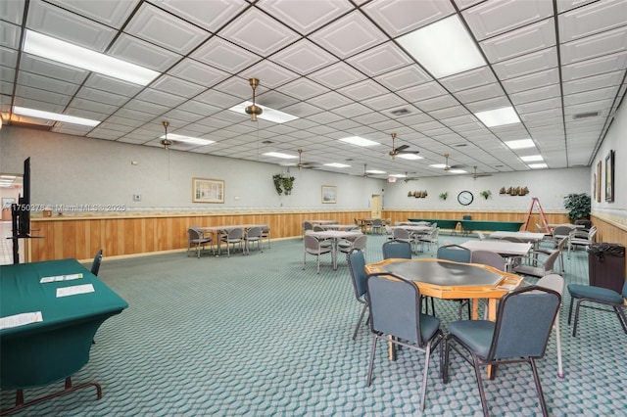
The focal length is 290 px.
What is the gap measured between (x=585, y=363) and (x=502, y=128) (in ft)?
17.6

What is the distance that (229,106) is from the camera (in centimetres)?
514

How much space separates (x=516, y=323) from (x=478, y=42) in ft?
9.45

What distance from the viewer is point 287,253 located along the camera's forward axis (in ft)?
28.7

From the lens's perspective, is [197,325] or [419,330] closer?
[419,330]

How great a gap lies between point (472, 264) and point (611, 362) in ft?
4.44

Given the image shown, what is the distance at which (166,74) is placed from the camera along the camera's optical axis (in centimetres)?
394

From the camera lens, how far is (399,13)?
8.75ft

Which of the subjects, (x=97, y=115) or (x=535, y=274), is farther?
(x=97, y=115)

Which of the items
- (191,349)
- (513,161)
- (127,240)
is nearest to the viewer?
(191,349)

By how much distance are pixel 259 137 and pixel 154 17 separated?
15.4ft

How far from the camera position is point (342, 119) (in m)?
5.95

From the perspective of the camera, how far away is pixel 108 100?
4.84 metres

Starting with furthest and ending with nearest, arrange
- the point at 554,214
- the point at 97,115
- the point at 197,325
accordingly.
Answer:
the point at 554,214
the point at 97,115
the point at 197,325

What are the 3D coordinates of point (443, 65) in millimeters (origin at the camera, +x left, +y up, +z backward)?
(-1636, 1809, -3639)

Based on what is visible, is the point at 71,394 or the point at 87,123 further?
the point at 87,123

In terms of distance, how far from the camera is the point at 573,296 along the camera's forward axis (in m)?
3.21

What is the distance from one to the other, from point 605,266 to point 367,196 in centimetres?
1356

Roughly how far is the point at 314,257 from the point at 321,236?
141cm

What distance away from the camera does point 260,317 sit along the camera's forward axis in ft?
12.1

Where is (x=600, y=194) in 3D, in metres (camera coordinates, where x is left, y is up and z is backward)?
(-7.74, 0.38, -7.80)

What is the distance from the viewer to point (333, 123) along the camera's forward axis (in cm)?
623

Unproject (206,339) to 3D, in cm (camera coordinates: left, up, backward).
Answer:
(115, -140, -310)
